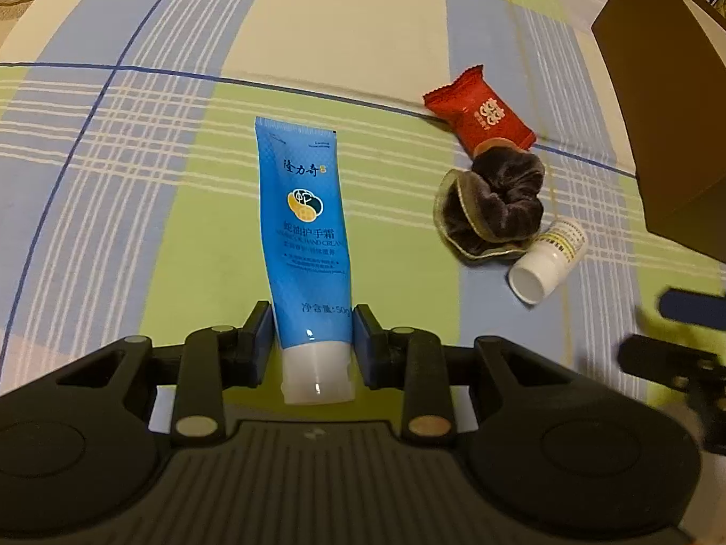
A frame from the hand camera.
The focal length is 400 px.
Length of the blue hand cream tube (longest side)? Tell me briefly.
107 mm.
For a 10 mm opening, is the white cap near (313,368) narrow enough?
No
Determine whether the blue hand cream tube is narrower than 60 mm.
Yes
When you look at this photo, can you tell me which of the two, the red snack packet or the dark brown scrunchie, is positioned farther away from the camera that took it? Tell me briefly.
The red snack packet, I'd say.
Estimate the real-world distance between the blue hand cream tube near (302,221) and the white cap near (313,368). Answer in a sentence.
My estimate is 55 mm.
